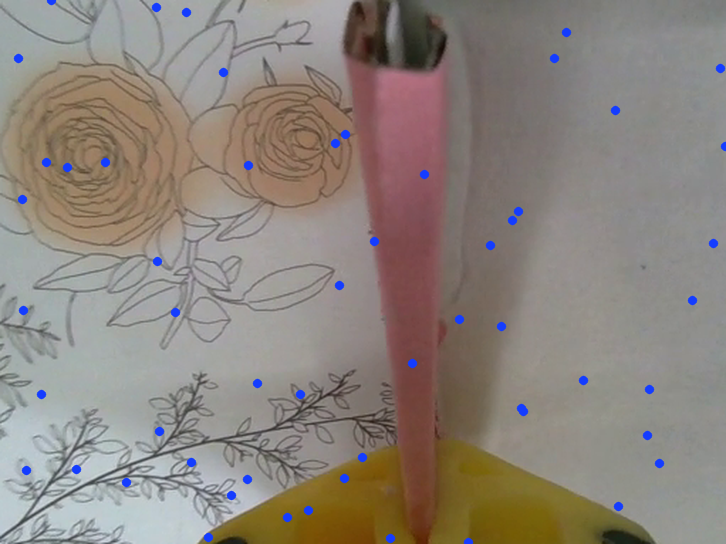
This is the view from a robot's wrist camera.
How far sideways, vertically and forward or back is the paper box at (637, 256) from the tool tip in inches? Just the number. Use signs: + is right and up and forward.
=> (+1.8, +0.9, +1.5)
